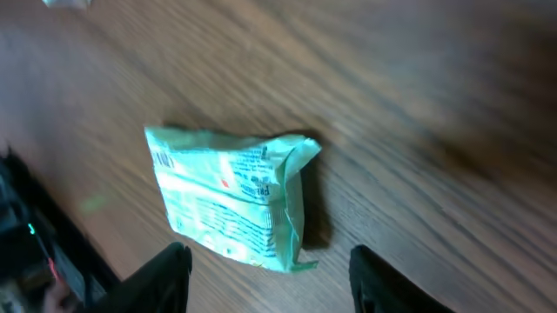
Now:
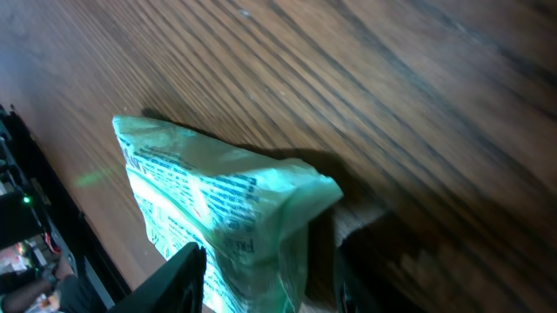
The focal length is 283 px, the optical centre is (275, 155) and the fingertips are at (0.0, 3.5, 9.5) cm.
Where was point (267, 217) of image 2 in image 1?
[276, 168]
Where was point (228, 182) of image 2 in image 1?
[248, 151]
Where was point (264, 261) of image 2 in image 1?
[276, 199]
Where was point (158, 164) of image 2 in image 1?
[192, 153]
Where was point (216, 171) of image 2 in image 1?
[238, 147]
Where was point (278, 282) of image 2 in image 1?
[286, 217]
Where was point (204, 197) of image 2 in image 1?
[231, 167]
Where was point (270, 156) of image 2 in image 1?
[270, 137]
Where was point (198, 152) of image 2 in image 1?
[220, 141]
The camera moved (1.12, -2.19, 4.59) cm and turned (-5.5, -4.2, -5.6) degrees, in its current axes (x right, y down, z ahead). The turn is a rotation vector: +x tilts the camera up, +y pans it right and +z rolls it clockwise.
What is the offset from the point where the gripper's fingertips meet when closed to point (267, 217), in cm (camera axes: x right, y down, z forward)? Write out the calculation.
Match in image 1: (276, 168)
Lens distortion: small
With the camera's turn undone = (276, 168) rotated by (5.5, 4.2, 5.6) degrees = (297, 142)
Disparity in y = 142 - 217 = -75 px
Pixels from centre = 142 - 155 = -13 px
Depth = (focal length · move down - pixels from centre · move ahead) / disparity = (283 · (-2.19) - (-13) · 4.59) / (-75) = (-619.77 - (-59.67)) / (-75) = -560.1 / (-75) = 7.5 cm
Right of the camera = (x - centre x) · depth / focal length = (267 - 275) · 7.5 / 283 = -0.2 cm
Down from the camera = (y - centre y) · depth / focal length = (217 - 155) · 7.5 / 283 = 1.6 cm
From the fingertips = (right, down, depth) - fingertips = (-0.2, 1.6, 7.5) - (0.0, 3.5, 9.5) = (-0.2, -1.9, -2.0) cm
Would the fingertips close on that exact spot? no
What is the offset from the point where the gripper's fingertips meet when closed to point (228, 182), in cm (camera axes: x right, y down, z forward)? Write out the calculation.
Match in image 1: (248, 151)
Lens distortion: small
With the camera's turn undone = (248, 151) rotated by (5.5, 4.2, 5.6) degrees = (271, 122)
Disparity in y = 122 - 182 = -60 px
Pixels from centre = 122 - 155 = -33 px
Depth = (focal length · move down - pixels from centre · move ahead) / disparity = (283 · (-2.19) - (-33) · 4.59) / (-60) = (-619.77 - (-151.47)) / (-60) = -468.3 / (-60) = 7.8 cm
Right of the camera = (x - centre x) · depth / focal length = (228 - 275) · 7.8 / 283 = -1.3 cm
Down from the camera = (y - centre y) · depth / focal length = (182 - 155) · 7.8 / 283 = 0.7 cm
From the fingertips = (right, down, depth) - fingertips = (-1.3, 0.7, 7.8) - (0.0, 3.5, 9.5) = (-1.3, -2.8, -1.7) cm
Would the fingertips close on that exact spot? no
